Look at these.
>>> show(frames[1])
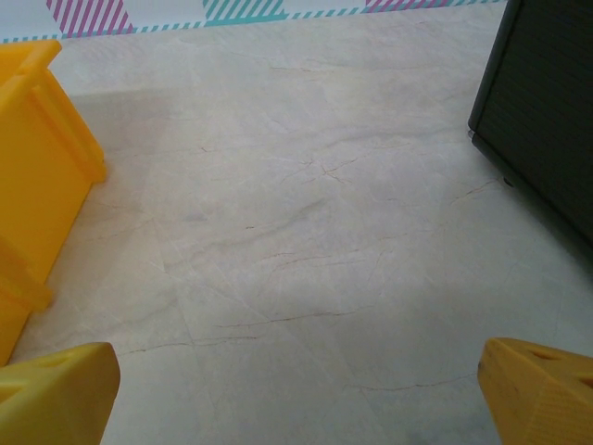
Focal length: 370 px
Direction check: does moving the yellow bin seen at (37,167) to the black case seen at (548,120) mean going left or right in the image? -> right
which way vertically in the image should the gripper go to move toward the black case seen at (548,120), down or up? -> up
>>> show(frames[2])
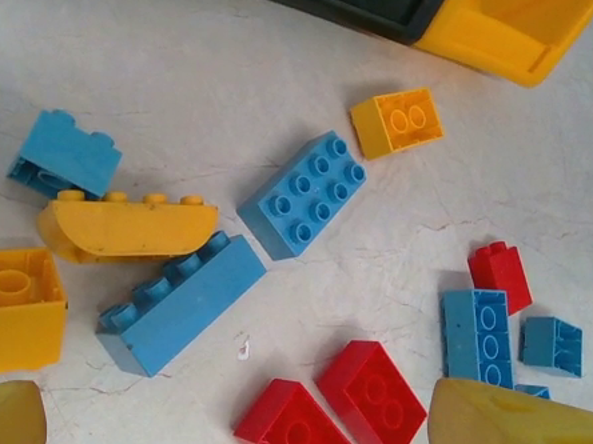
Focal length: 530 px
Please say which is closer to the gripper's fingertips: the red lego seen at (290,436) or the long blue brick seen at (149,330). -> the long blue brick
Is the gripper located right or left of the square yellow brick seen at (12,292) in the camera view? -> right
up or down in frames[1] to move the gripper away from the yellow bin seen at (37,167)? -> down
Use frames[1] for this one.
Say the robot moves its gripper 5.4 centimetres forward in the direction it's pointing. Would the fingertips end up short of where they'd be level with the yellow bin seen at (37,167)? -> yes
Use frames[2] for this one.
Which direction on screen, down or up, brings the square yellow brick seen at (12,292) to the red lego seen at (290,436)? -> down
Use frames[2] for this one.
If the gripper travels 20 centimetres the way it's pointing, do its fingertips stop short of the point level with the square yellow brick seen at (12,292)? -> no
